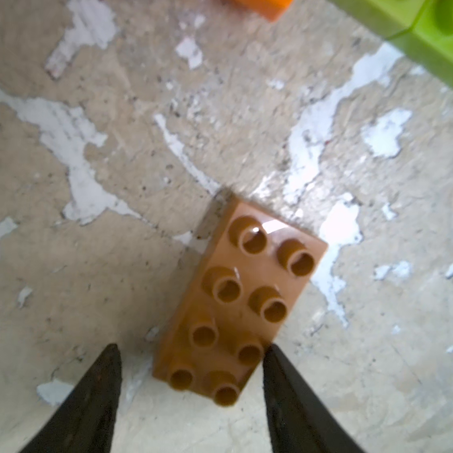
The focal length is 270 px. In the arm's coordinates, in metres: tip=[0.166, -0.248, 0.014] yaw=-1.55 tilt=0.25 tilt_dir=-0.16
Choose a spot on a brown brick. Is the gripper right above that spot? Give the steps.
Brown brick: at (237, 299)
Where the gripper would land: (194, 360)
Gap right in the picture: about 0.013 m
Gap up in the picture: about 0.026 m
Picture right, in the arm's axes = (cos(yaw), sin(yaw)) = (cos(-1.55), sin(-1.55)) = (0.021, -1.000)
Picture up, in the arm's axes = (-sin(yaw), cos(yaw)) = (1.000, 0.021)
Move = gap right * picture right + gap up * picture up = 0.013 * (0.021, -1.000) + 0.026 * (1.000, 0.021) = (0.026, -0.012) m
New position = tip + move = (0.166, -0.248) + (0.026, -0.012) = (0.192, -0.260) m
Length of the move = sqrt(0.026^2 + (-0.012)^2) = 0.029 m
Lined up (within 0.02 m)? 0.029 >= 0.02, so no
